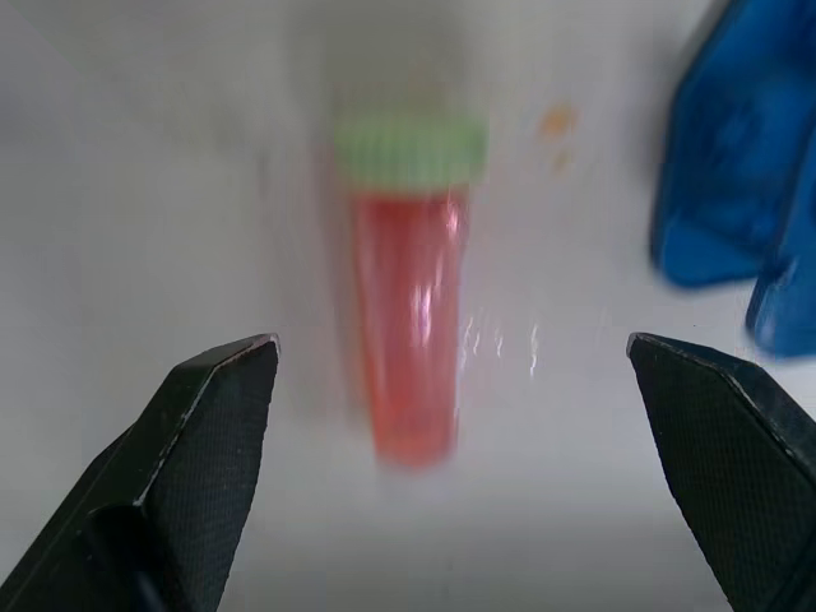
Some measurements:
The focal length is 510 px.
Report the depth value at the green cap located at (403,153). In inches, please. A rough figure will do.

Somewhere near 5 in.

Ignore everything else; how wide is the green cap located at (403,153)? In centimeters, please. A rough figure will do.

My estimate is 2 cm.

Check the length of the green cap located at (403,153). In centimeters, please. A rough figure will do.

My estimate is 4 cm.

